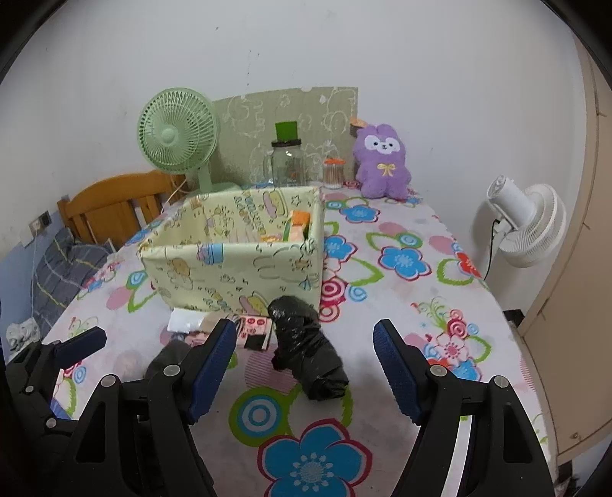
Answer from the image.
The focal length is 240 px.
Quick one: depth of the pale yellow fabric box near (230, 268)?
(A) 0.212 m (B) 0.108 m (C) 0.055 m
A
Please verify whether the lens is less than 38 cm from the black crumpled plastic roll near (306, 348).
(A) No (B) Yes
B
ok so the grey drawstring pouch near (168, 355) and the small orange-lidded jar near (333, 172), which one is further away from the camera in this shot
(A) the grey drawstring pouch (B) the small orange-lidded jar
B
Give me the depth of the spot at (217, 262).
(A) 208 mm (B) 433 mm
A
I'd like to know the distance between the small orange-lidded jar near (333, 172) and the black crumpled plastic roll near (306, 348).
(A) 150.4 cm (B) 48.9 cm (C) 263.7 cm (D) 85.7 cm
B
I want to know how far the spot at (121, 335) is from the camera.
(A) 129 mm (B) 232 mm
B
